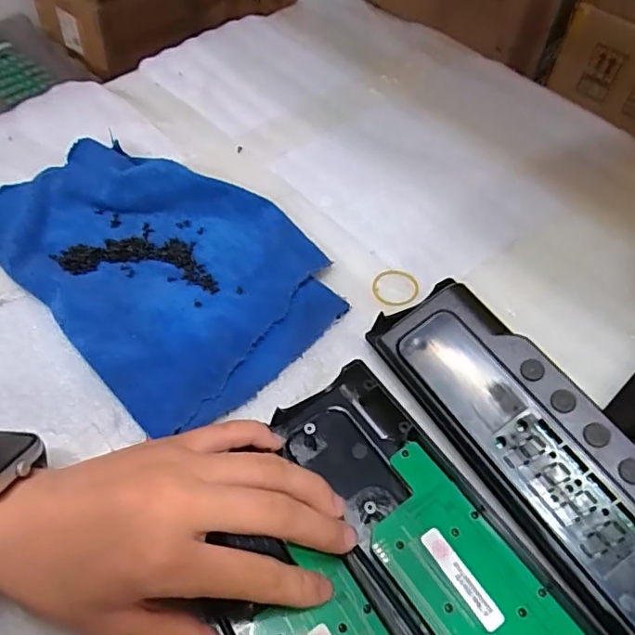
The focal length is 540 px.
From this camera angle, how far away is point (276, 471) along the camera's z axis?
244 millimetres

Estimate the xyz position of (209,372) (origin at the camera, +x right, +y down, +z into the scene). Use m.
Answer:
(-0.064, 0.032, 0.320)

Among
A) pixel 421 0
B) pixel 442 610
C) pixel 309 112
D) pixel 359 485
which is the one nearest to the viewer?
pixel 442 610

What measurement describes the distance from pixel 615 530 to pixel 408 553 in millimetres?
96

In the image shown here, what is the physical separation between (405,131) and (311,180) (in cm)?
9.0

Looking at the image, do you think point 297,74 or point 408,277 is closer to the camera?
point 408,277

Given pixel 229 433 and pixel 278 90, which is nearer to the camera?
pixel 229 433

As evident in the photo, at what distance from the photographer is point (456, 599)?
10.02 inches

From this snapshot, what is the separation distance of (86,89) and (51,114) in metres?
0.042

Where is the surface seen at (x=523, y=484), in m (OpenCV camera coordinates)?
(0.102, 0.083, 0.271)

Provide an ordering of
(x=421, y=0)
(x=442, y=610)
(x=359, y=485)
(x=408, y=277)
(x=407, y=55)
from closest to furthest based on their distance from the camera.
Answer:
(x=442, y=610)
(x=359, y=485)
(x=408, y=277)
(x=407, y=55)
(x=421, y=0)

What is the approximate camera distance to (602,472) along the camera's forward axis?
264mm

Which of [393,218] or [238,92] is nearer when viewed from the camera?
[393,218]

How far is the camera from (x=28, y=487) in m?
0.238

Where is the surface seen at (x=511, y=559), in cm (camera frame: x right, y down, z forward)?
(9.3, 11.6, 26.2)

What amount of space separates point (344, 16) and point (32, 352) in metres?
0.457

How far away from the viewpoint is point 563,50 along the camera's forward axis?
2.968 ft

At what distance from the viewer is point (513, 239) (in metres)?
0.392

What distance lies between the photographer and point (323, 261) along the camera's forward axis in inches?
14.67

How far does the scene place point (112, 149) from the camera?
0.417m

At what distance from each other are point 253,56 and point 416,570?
0.456m

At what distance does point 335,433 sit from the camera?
0.306m

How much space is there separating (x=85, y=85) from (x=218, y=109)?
11.9 cm
